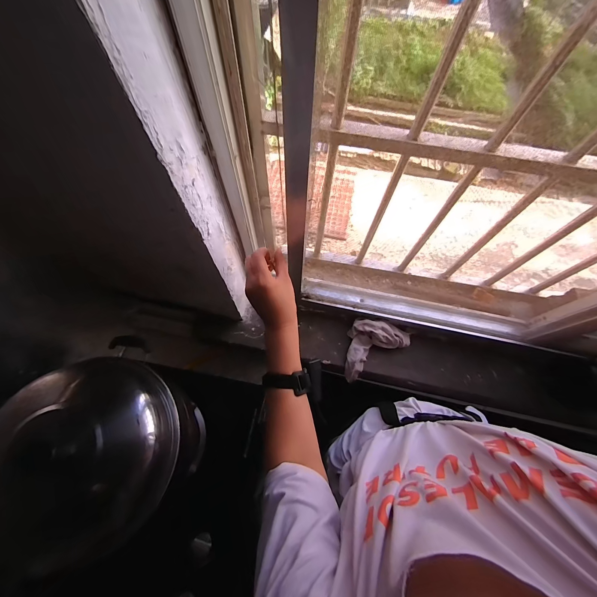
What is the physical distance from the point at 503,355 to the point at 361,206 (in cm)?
55.9

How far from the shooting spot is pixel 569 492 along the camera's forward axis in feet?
0.595

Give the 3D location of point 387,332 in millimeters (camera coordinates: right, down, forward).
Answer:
(215, 81, 638)

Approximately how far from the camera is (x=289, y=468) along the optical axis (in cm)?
35.4

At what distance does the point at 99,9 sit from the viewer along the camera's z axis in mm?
165

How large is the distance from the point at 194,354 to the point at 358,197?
2.261 ft

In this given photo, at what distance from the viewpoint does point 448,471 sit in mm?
279

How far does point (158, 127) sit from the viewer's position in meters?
0.237

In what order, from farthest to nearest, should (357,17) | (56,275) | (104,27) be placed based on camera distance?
(56,275) > (357,17) > (104,27)

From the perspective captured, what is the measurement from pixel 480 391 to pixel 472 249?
0.334 metres

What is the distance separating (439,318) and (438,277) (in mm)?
128

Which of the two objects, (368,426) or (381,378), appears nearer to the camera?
(368,426)

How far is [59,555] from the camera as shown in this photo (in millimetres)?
426

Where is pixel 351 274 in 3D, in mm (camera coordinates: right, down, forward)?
(149, -68, 737)

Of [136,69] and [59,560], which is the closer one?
[136,69]

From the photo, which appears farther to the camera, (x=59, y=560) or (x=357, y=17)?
(x=59, y=560)

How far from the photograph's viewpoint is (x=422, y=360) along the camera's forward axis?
0.660 metres

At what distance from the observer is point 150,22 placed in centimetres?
20.6

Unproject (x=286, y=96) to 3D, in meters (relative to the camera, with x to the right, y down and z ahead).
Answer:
(-0.011, -0.186, 0.243)

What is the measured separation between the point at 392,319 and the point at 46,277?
81.4cm

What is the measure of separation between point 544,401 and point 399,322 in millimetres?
399

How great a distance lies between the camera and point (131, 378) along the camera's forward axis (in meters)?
0.429

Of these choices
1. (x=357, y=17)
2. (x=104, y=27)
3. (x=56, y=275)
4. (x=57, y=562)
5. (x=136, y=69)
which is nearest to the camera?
(x=104, y=27)
